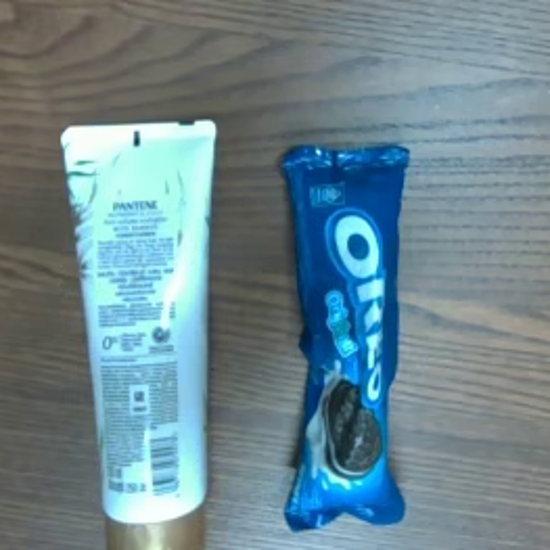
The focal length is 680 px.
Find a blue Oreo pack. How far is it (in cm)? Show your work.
Pixel: (344, 182)
Endpoints: (346, 151), (346, 511)
Span in pixels = 511 - 151 = 360 px
Physical span ~ 17.5 cm
Depth = focal length * physical span / span in pixels = 680 * 17.5 / 360 = 33.1 cm
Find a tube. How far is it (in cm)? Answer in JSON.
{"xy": [141, 164], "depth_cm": 33.8}
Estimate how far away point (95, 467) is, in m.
0.359
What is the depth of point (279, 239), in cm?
35.3
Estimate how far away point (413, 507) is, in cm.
36.4
